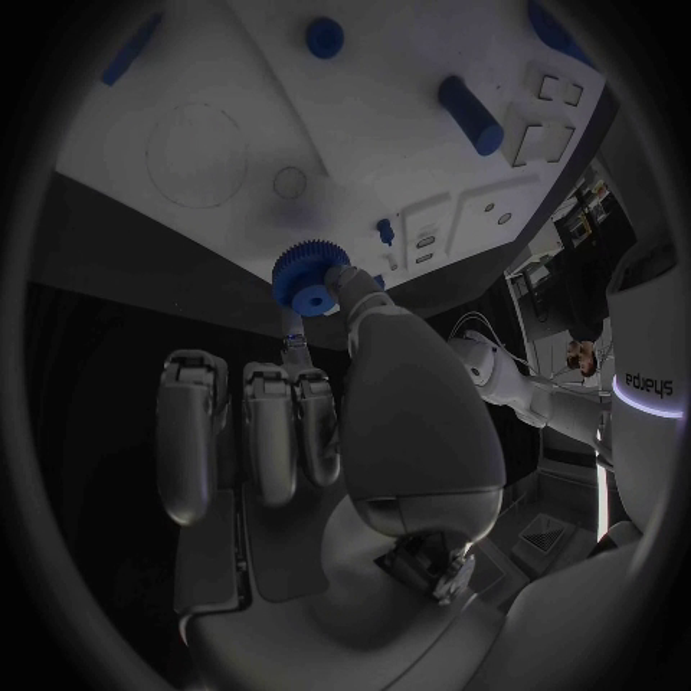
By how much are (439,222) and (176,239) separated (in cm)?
24.9

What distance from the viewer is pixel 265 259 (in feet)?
0.587

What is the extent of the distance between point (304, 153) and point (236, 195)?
1.99 inches

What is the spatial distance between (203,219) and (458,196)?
0.226 m

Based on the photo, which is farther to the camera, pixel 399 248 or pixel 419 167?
pixel 399 248

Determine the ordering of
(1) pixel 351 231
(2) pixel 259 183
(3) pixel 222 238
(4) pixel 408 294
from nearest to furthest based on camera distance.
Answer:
(2) pixel 259 183 < (3) pixel 222 238 < (1) pixel 351 231 < (4) pixel 408 294

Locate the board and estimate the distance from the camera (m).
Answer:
(218,160), 0.081 m

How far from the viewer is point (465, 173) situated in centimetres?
12.5

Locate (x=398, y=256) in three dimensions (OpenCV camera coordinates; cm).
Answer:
(7.7, -9.0, 23.9)

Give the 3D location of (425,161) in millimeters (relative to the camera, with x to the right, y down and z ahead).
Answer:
(66, -111, 116)

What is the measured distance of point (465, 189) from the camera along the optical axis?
0.143 meters

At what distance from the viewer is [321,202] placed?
0.137 metres

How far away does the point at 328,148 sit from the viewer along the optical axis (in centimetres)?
8.8

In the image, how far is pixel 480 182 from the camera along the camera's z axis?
133mm

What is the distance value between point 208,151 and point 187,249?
0.084 m

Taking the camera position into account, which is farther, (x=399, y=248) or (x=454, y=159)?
(x=399, y=248)

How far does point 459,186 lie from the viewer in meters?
0.140

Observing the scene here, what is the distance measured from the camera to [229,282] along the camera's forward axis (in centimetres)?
19.4
